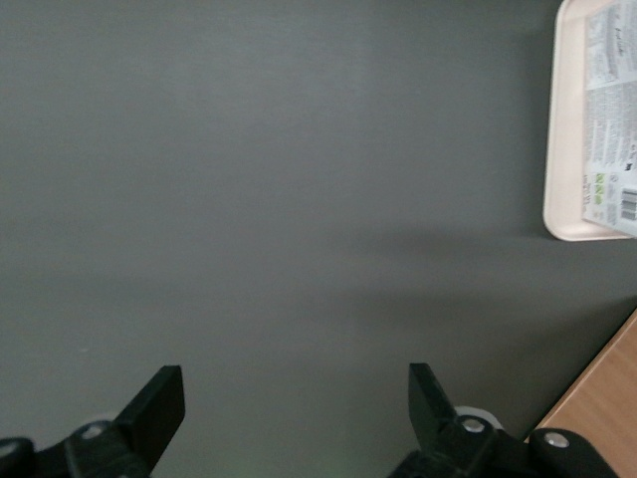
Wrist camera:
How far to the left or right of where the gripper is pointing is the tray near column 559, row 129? 27.1 centimetres to the right
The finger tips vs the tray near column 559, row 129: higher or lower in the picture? lower
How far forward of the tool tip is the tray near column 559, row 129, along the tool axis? 27.5 centimetres
